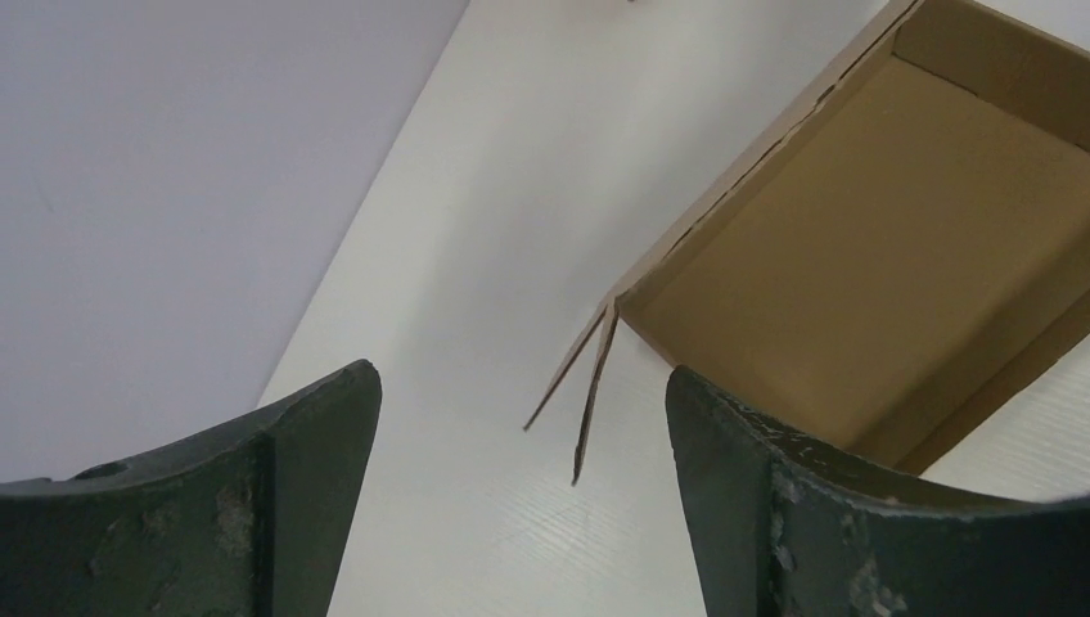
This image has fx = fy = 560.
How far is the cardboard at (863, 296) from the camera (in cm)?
33.2
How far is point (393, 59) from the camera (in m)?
0.484
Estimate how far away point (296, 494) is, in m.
0.099
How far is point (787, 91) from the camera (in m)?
0.389
